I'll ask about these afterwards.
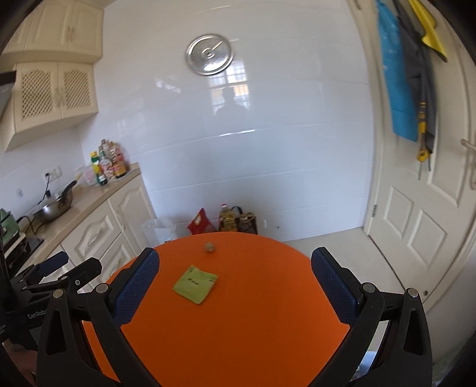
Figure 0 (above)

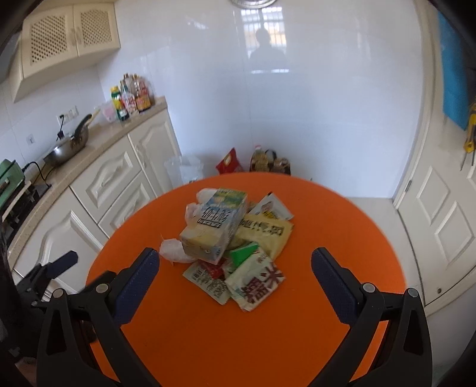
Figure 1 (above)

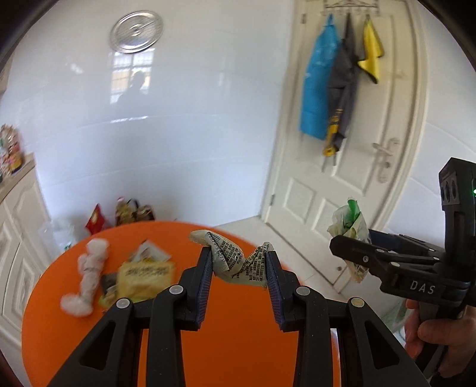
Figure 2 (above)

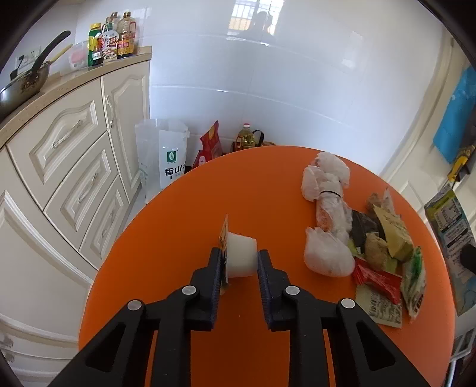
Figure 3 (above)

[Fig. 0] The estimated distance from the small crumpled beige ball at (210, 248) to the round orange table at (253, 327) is 24 cm.
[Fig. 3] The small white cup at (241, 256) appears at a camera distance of 11 cm.
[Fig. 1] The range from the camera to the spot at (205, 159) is 137 cm.
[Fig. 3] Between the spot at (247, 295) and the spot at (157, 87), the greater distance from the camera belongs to the spot at (157, 87).
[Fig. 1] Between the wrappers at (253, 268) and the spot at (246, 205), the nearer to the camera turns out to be the wrappers at (253, 268).
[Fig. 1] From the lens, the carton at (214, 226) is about 24 cm away.
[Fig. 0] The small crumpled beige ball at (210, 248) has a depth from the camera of 46 cm.
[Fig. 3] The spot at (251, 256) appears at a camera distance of 11 cm.
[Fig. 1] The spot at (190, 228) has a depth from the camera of 23 cm.
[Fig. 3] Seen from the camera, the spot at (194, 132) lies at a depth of 92 cm.
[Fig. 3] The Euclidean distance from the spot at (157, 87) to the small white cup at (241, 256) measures 95 cm.
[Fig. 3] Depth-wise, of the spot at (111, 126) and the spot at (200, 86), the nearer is the spot at (111, 126).
